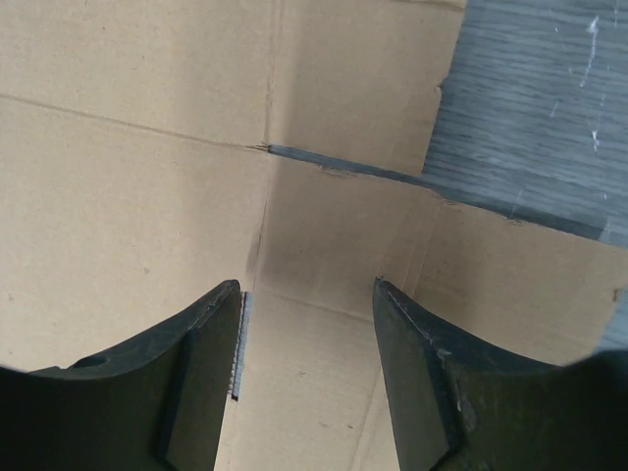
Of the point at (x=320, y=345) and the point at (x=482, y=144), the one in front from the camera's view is the point at (x=482, y=144).
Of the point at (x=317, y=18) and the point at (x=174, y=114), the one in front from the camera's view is the point at (x=317, y=18).
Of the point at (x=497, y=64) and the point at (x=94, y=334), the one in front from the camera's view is the point at (x=497, y=64).
